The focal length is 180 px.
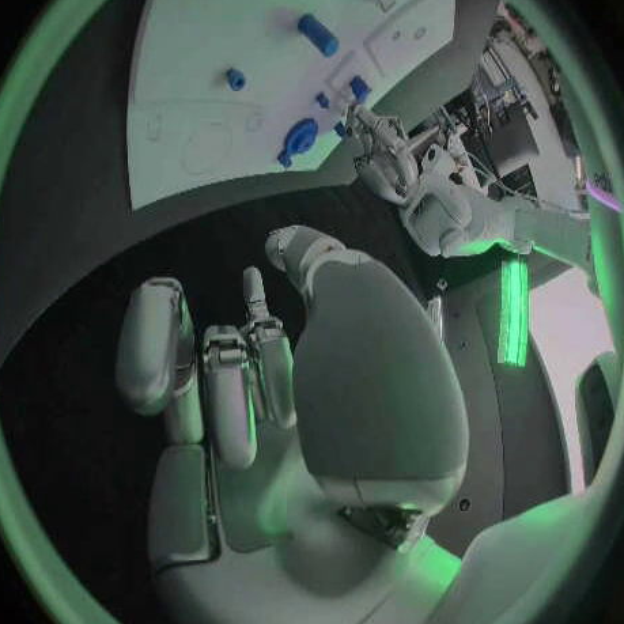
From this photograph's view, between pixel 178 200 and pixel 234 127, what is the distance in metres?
0.111

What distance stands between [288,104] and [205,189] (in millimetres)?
148

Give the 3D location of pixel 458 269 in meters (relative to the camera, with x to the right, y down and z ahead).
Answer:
(2.300, -0.514, 2.310)

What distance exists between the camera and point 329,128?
0.886 ft

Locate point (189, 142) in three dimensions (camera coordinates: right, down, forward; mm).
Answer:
(-121, -137, 127)

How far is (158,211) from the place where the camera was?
0.568ft

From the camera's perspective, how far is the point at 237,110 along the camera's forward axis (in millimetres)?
135

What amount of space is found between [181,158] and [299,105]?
15.8cm

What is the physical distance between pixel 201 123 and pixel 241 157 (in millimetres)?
89

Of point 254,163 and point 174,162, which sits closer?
point 174,162

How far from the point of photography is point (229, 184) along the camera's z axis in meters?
0.243

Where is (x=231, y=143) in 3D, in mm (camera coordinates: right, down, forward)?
(-95, -163, 171)

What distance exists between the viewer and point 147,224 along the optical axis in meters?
0.173

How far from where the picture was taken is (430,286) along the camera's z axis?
2500mm

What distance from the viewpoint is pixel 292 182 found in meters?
0.401

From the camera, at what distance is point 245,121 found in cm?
15.6

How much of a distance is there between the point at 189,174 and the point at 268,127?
111mm

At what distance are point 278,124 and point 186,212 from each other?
168mm

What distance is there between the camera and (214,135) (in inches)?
5.64
